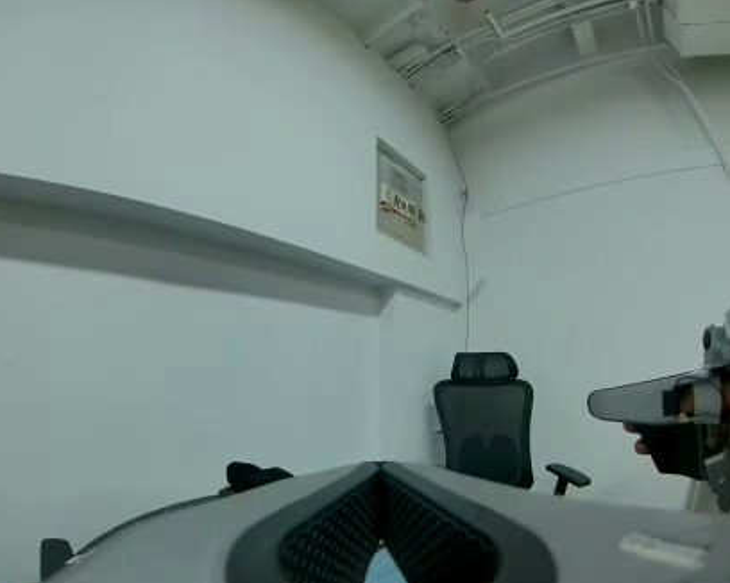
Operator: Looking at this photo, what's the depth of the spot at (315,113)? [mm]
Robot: 1027 mm.
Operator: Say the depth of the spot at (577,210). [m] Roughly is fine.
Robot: 1.37 m.
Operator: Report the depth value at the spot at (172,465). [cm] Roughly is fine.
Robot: 57 cm.
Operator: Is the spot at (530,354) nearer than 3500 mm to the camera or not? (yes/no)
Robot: Yes.
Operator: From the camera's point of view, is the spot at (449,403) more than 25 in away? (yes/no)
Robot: Yes.
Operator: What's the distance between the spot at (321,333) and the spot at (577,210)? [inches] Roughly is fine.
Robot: 64 in.
